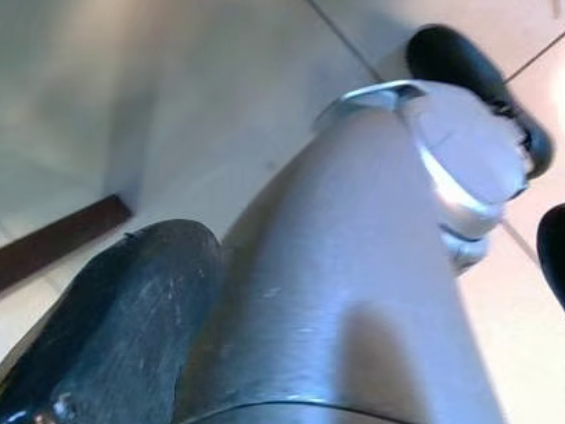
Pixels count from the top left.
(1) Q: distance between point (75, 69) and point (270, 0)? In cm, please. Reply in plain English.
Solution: A string stretched from point (75, 69) to point (270, 0) would measure 35 centimeters.
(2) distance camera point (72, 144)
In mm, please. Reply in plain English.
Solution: From the lens, point (72, 144) is about 870 millimeters away.
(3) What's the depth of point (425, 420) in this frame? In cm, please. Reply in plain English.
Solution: The depth of point (425, 420) is 12 centimeters.
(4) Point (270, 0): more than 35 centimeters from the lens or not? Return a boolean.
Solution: true
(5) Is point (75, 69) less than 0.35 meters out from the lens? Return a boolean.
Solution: false
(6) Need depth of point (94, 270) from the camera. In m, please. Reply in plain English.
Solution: In camera coordinates, point (94, 270) has a depth of 0.08 meters.
